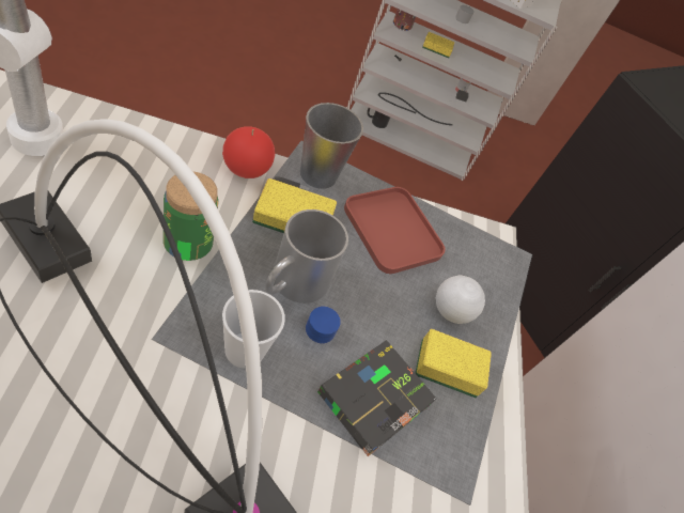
I'd like the distance from the camera to the cylinder at x=323, y=324. A rough figure will do.
73 centimetres
what depth is the mug at x=301, y=268 at
A rough figure will do.
71 centimetres
The sponge at x=285, y=204 — depth? A rough figure will do.
82 centimetres
What's the distance to the ball at x=460, y=299 from the camera position? A rough figure will do.
77 centimetres
What's the distance from my viewpoint to point x=619, y=277? A rough figure will do.
159 centimetres
